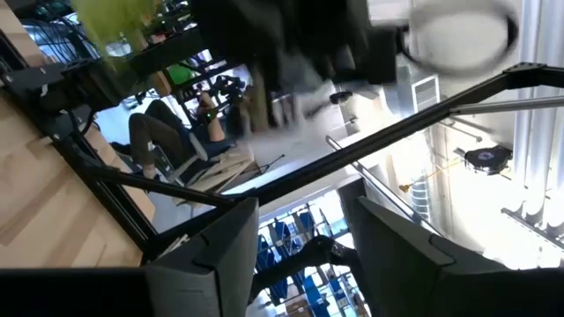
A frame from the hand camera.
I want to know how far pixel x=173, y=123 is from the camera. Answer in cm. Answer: 223.9 centimetres
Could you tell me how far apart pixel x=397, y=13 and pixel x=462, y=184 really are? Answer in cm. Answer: 195.4 centimetres
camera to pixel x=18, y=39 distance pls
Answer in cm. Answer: 55.2 centimetres
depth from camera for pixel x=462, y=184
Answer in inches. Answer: 119.5 inches
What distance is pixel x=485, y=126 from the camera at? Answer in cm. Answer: 252.1 centimetres
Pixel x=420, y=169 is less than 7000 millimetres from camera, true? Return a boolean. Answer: true
